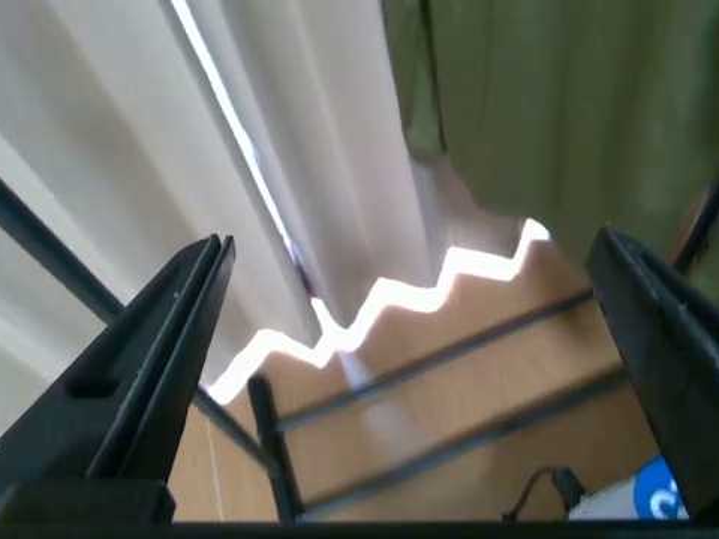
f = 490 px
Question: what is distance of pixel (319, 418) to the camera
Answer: 87.5 centimeters

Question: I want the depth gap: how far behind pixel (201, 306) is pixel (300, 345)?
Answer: 81.5 centimeters

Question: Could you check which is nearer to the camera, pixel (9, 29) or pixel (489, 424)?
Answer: Pixel (9, 29)

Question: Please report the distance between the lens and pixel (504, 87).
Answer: 47.0 centimeters

